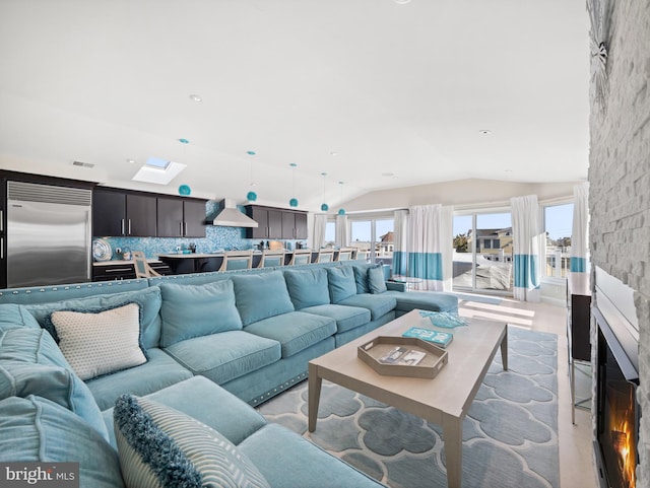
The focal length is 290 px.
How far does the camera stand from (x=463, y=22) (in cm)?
171

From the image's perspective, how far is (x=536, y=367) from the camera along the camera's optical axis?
2.64 meters

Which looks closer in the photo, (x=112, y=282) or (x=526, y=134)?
(x=112, y=282)

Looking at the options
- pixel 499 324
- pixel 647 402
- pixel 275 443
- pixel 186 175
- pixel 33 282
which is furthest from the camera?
pixel 186 175

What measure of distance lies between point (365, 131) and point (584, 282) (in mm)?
2863

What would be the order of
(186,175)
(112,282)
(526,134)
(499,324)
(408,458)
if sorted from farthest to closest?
(186,175) → (526,134) → (499,324) → (112,282) → (408,458)

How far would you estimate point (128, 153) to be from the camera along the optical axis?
427 cm

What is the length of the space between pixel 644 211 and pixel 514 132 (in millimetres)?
3095

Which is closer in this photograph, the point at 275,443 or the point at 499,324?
the point at 275,443

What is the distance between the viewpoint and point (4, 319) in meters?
1.25

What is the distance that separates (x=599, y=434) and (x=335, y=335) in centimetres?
178

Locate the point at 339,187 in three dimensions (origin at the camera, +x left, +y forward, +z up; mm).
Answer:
(-382, 7500, 1475)

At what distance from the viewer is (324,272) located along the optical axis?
11.2ft

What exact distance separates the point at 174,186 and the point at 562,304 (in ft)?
24.5

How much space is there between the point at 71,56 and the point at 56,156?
2.36 m

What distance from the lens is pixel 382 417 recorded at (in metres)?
1.91

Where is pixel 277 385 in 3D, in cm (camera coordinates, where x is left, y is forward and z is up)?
(34, 210, -103)

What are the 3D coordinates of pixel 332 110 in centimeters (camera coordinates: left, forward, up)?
(-9, 323, 150)

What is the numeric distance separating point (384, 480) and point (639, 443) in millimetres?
1103

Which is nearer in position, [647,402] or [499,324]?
[647,402]

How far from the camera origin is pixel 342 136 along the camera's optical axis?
4.06m

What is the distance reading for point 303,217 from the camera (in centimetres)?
841

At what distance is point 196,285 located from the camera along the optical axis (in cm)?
238
